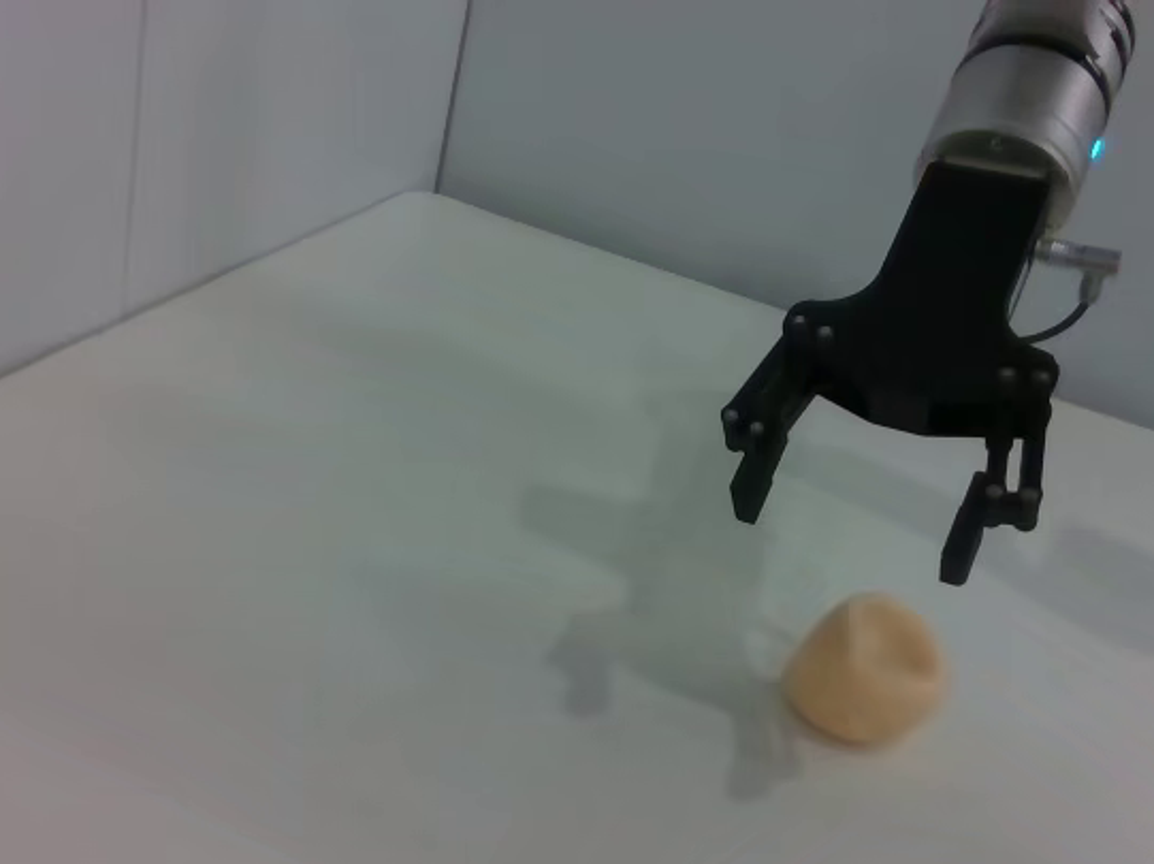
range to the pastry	48.6 centimeters
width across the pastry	5.3 centimeters
